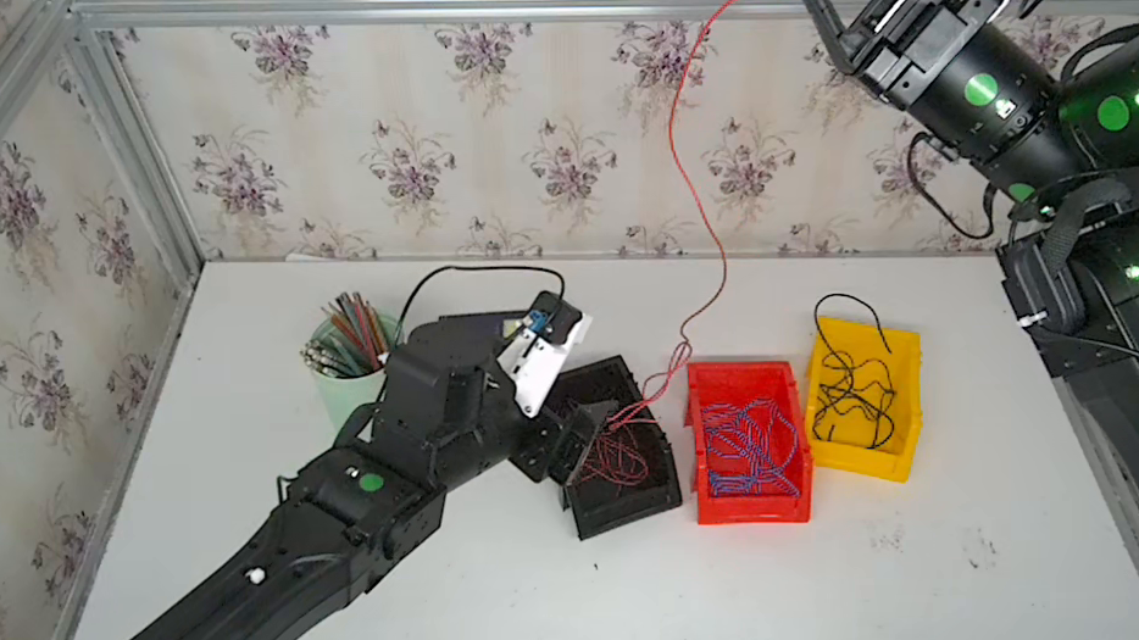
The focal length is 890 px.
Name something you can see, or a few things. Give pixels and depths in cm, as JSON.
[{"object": "black wire", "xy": [854, 391], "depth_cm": 106.8}, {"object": "blue wire", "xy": [751, 446], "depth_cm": 100.3}, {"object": "red wire", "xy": [609, 455], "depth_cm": 101.4}, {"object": "yellow plastic bin", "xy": [865, 383], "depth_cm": 107.7}, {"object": "coloured pencils bundle", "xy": [353, 337], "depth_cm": 97.4}, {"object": "red plastic bin", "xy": [751, 443], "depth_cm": 100.5}]
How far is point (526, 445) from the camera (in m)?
0.70
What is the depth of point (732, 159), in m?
1.17
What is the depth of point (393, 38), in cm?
103.5
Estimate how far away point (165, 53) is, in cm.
104.6
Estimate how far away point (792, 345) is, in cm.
110.7
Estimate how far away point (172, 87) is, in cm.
107.7
